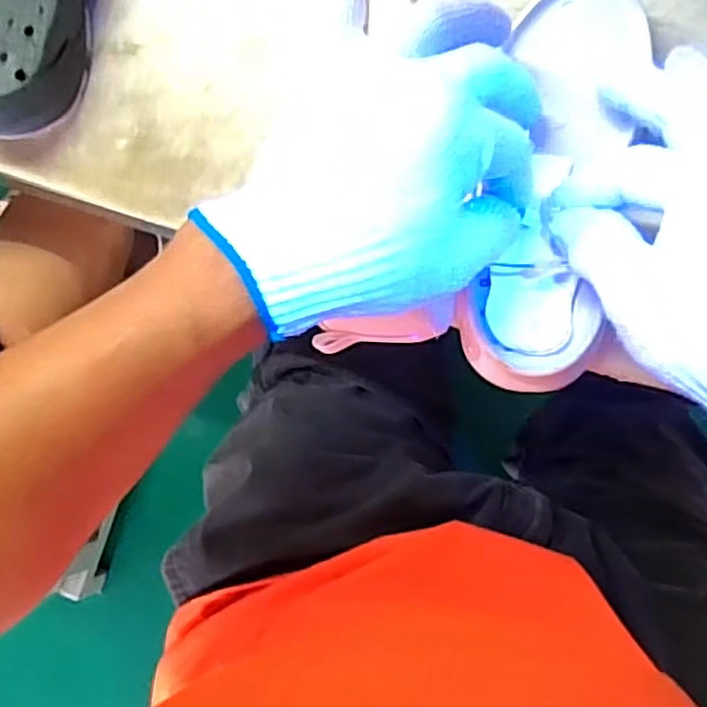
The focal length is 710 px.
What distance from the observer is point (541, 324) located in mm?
355

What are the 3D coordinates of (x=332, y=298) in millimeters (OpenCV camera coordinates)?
(-8, -21, 276)

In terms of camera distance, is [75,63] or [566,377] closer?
[566,377]

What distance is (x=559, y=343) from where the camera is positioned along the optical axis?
351 millimetres

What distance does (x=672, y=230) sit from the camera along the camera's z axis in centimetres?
30.5

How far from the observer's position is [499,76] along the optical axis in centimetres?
31.9

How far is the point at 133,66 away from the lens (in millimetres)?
423

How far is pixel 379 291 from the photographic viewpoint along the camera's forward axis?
28.1cm

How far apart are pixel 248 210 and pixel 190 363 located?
66mm

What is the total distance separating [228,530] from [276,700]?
16.3 centimetres

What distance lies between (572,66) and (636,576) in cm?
33.8

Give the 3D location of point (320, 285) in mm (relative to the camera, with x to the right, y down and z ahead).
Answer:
(-13, -25, 273)

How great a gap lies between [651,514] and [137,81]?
46.8cm

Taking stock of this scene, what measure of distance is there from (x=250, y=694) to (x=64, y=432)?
0.566ft

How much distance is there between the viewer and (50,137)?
1.383 feet

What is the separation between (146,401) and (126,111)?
22.0cm

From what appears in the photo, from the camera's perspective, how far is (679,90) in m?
0.336

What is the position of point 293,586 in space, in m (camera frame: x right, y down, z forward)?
(-0.041, 0.159, 0.479)

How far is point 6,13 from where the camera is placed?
1.350ft
